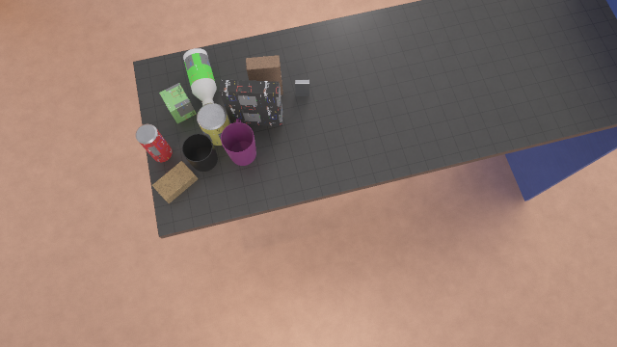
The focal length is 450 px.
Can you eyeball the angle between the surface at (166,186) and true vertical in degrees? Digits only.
90
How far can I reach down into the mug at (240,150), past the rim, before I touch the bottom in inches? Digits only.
4.1
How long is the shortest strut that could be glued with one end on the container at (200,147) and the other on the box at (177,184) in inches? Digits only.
0.4
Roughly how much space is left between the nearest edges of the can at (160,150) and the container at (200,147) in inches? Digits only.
2.0
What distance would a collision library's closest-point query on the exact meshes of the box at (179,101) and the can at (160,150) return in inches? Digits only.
2.6
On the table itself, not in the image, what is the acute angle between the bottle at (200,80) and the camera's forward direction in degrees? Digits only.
17
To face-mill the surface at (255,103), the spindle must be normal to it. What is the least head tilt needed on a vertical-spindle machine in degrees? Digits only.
90
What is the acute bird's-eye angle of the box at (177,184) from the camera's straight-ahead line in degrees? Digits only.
46
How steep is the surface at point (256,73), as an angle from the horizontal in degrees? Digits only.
89
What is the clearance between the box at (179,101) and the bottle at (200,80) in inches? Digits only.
0.7
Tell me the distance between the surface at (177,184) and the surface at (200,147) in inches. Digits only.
4.9
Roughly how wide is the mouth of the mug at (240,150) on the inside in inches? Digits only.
3.1
